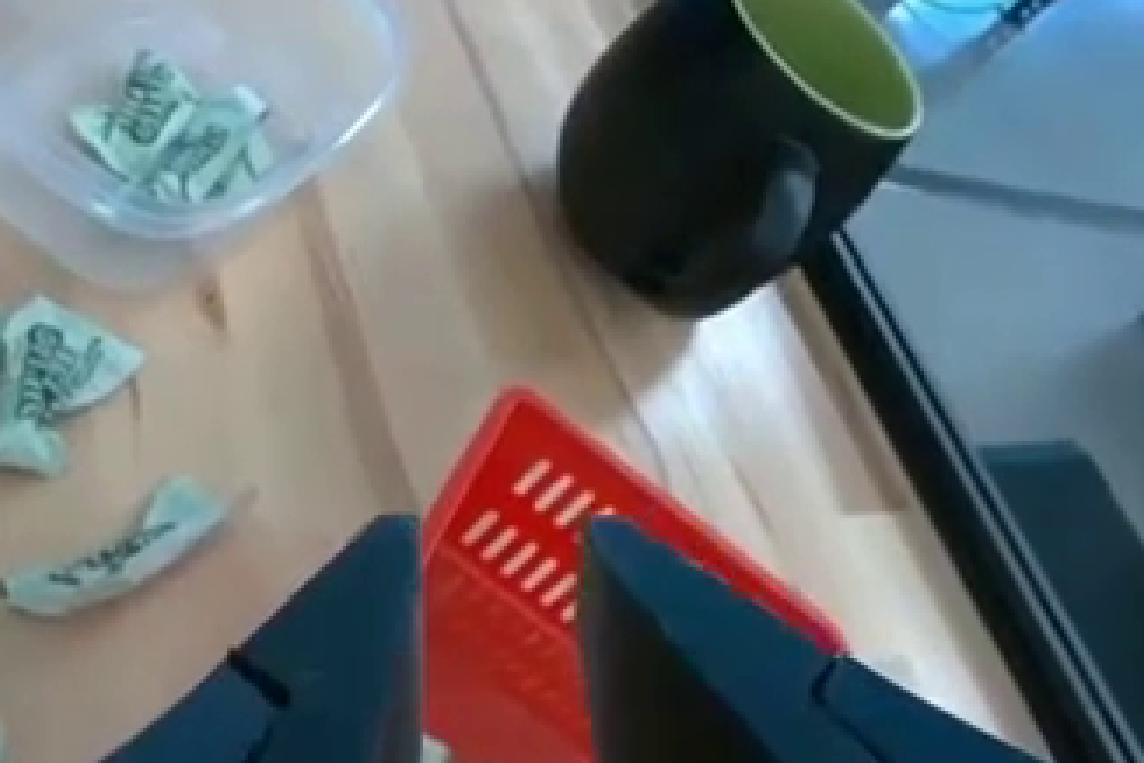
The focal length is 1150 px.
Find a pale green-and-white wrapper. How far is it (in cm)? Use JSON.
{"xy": [61, 586], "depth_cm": 25.2}
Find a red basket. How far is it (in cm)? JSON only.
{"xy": [544, 477], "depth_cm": 29.5}
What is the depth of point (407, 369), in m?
0.352
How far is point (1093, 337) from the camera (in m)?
2.541
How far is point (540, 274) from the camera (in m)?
0.409
